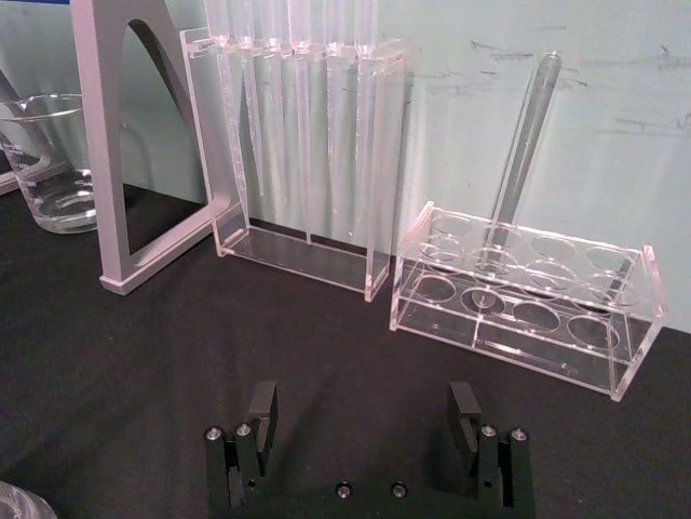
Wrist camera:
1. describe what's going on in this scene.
a black two-fingered gripper is open above a dark surface with some lab gear on it. there are two clear plastic racks, one holding several slim clear tubes and the other a single leaning glass tube, plus a grey frame and a glass beaker on the left. a pale, scuffed wall is behind it all.
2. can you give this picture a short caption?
clear lab racks and glassware on a black surface, seen from above a gripper.
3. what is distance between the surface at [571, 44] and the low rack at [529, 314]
Roughly 0.183 m.
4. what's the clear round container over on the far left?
it's a glass beaker with a bit of clear liquid in it.
